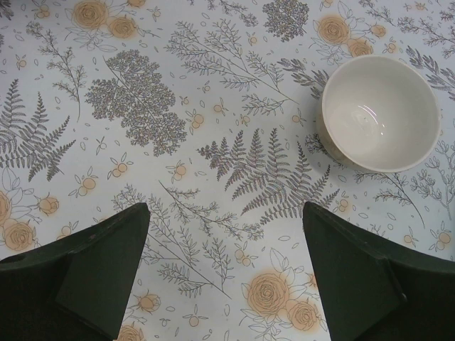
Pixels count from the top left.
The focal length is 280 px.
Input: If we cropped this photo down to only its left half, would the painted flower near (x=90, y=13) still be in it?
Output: yes
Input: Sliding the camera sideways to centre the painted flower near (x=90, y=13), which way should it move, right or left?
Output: left
